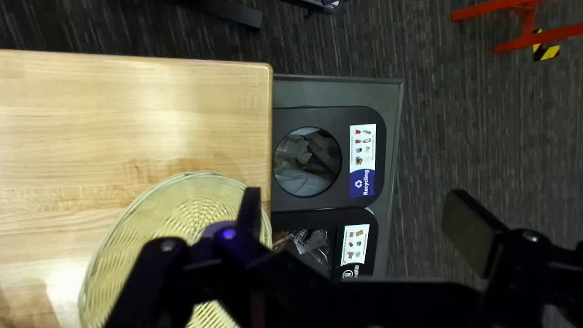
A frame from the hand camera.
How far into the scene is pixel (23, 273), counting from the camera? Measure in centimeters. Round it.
Close to 35 centimeters.
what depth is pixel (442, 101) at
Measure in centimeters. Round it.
Approximately 159 centimeters.
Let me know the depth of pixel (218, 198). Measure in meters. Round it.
Roughly 0.37 meters.
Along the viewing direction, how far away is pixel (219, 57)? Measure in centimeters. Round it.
129 centimeters, roughly.
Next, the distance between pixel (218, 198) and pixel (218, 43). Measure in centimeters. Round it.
It comes to 106 centimeters.
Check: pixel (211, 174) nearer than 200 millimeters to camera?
no
